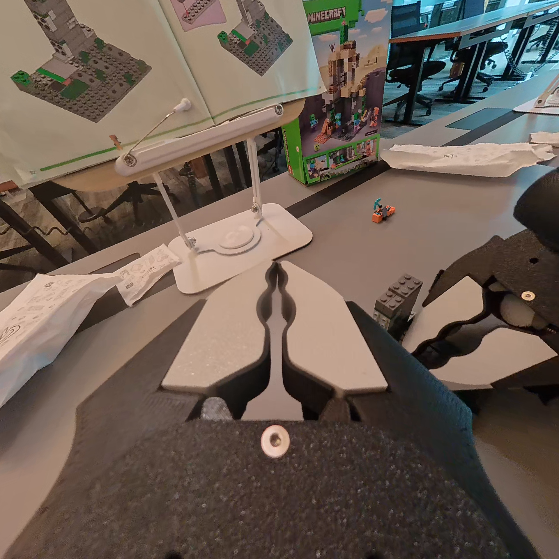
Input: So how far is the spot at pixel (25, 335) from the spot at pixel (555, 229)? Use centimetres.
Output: The segment joining the spot at pixel (25, 335) and the spot at pixel (555, 229) has a length of 40.6 cm.
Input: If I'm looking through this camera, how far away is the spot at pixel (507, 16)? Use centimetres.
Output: From where the picture was taken, the spot at pixel (507, 16) is about 238.9 cm away.
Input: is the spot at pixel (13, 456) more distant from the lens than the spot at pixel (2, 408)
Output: no
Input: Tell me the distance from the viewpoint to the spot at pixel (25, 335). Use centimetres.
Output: The photo places the spot at pixel (25, 335) at a depth of 24.2 cm.
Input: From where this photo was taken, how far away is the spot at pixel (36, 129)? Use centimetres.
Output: The spot at pixel (36, 129) lies at roughly 20.5 cm from the camera.
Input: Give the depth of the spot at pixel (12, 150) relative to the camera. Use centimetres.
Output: Relative to the camera, the spot at pixel (12, 150) sits at a depth of 19.9 cm.
